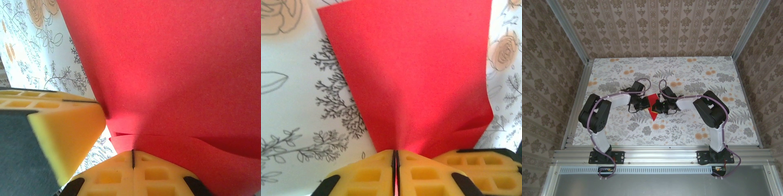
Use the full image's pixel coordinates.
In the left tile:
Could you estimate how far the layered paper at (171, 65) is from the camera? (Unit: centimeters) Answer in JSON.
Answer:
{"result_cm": 6}
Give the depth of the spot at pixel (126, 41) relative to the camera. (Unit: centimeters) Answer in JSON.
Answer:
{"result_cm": 7}
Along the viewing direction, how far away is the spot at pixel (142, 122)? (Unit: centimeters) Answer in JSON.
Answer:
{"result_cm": 8}
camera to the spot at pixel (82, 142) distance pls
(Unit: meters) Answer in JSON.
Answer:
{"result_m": 0.08}
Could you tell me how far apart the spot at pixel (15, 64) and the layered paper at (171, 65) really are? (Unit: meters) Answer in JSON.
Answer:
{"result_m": 0.33}
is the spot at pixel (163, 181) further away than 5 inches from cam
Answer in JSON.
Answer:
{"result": false}
